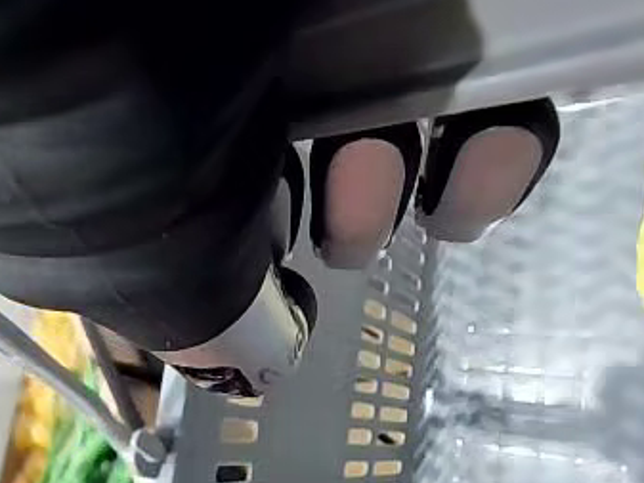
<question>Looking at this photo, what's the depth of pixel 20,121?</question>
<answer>2.0 in</answer>
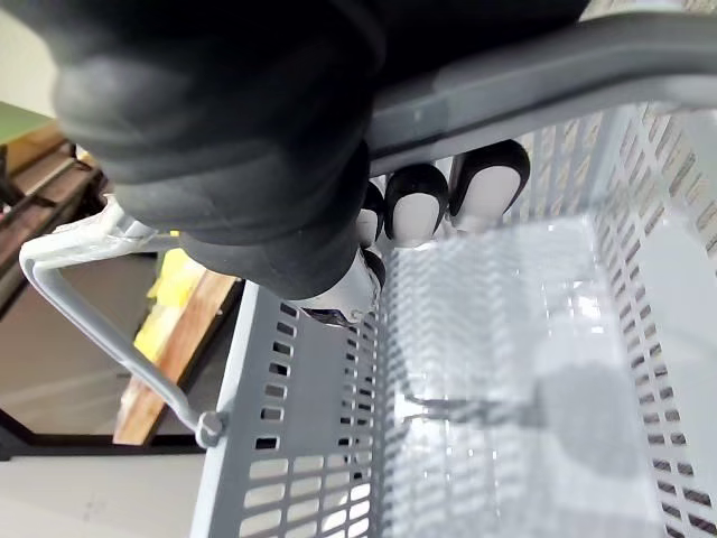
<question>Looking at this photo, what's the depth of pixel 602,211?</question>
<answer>11.1 in</answer>
